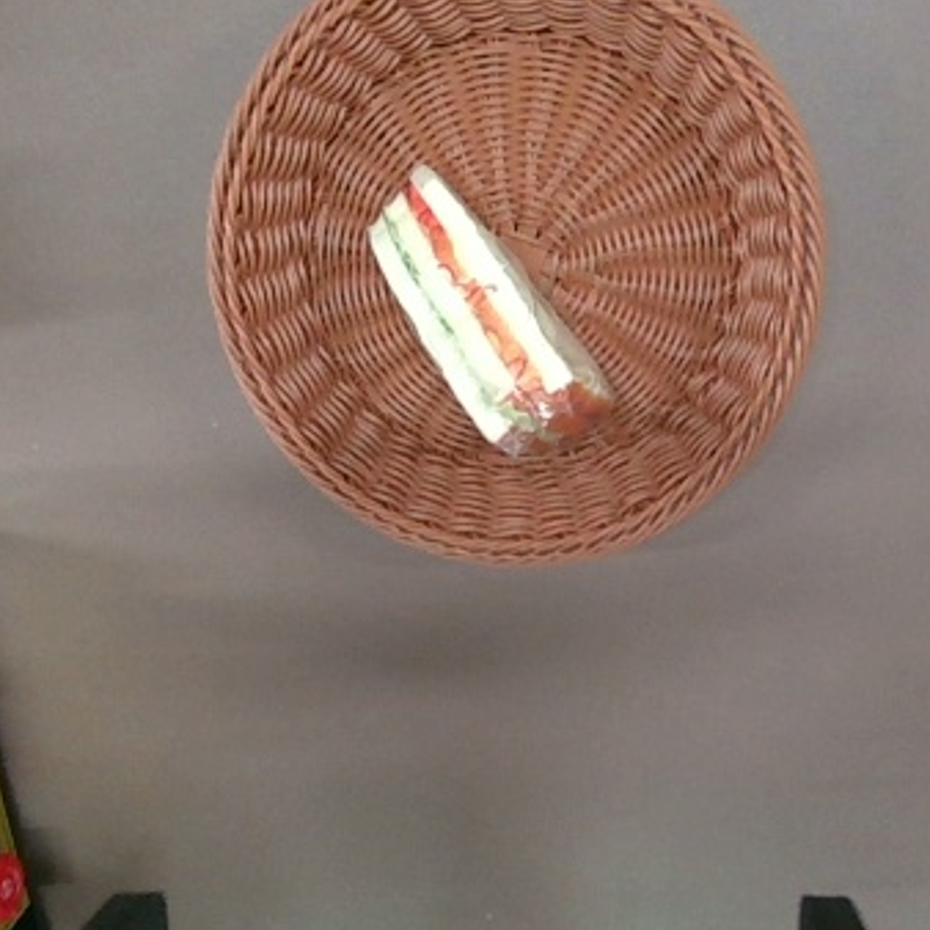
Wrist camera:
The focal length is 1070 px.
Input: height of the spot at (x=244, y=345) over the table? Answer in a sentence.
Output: Its height is 2.2 inches.
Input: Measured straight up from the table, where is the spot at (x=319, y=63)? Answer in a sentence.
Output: It's 1.8 inches up.
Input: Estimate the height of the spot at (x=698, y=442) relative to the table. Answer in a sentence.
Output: Its height is 1.5 inches.
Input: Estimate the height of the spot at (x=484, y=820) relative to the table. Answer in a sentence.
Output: It's 0.0 inches up.
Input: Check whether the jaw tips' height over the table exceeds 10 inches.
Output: yes
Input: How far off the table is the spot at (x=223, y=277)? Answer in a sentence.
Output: Its height is 2.2 inches.
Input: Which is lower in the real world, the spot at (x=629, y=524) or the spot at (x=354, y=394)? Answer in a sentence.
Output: The spot at (x=354, y=394) is lower.
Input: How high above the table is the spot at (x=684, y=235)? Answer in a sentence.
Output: Its height is 0.6 inches.
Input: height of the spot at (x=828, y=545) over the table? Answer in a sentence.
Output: It's 0.0 inches up.
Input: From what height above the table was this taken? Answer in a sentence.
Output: The camera is at 22.8 inches.
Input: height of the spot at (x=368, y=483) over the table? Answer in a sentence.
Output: Its height is 1.8 inches.
